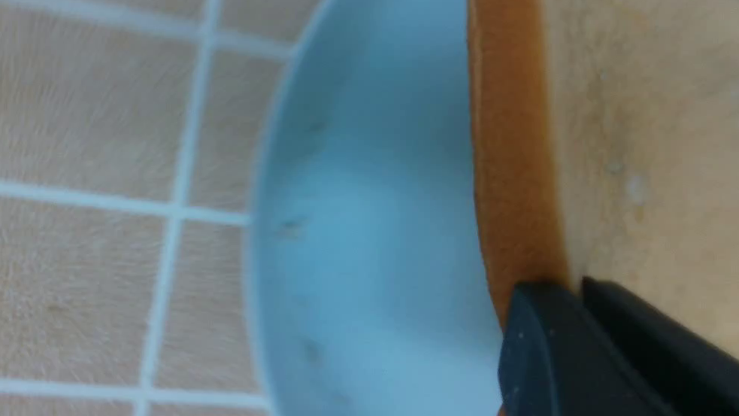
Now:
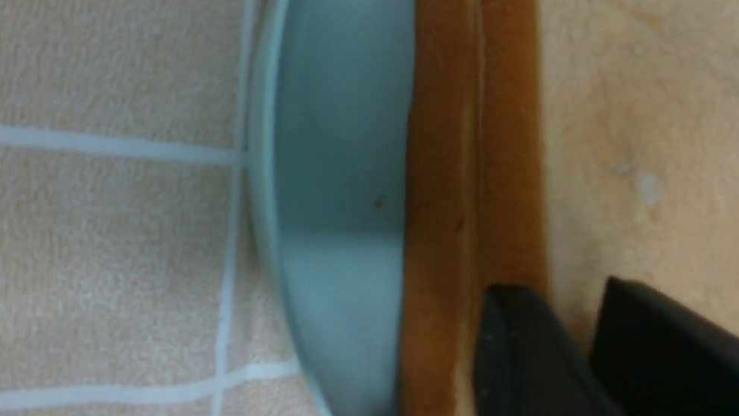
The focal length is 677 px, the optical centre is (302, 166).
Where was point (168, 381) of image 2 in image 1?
out of view
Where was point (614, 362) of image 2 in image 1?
on the gripper
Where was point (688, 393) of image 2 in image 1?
on the gripper
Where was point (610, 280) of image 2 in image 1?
on the gripper
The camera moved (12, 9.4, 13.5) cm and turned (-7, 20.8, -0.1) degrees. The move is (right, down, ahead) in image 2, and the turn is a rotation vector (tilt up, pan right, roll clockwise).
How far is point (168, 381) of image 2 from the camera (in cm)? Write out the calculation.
Match in image 1: out of view, so can't triangulate
Depth ≈ 12.2 cm
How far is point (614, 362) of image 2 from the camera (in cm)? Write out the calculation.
Match in image 1: it moves with the camera, so can't triangulate
Depth ≈ 10.8 cm
